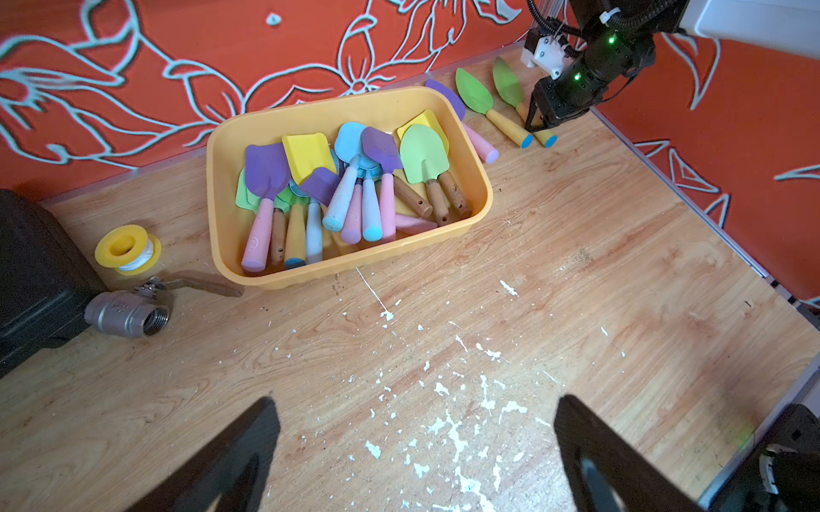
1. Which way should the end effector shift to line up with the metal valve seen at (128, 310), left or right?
Left
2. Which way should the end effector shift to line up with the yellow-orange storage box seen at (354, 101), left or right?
Left
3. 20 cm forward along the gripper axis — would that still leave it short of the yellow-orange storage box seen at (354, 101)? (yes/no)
Yes
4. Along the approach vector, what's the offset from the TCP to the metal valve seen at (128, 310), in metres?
Approx. 0.191 m
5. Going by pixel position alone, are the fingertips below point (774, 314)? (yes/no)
Yes
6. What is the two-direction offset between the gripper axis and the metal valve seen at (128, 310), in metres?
Left 0.316 m, down 0.113 m
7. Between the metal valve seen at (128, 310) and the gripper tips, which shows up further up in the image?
The metal valve seen at (128, 310)
